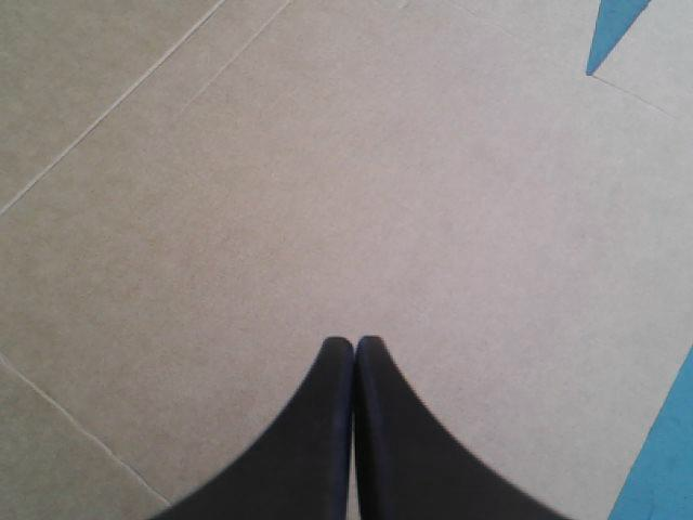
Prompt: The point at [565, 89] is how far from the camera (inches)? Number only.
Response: 11.0

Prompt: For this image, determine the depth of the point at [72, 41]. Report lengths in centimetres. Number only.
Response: 27.9

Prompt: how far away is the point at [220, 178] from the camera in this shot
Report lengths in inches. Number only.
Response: 10.2

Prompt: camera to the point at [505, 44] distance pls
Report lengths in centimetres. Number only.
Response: 28.7

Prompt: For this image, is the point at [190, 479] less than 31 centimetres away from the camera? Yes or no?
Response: Yes.

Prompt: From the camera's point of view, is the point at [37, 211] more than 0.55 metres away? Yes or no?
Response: No.

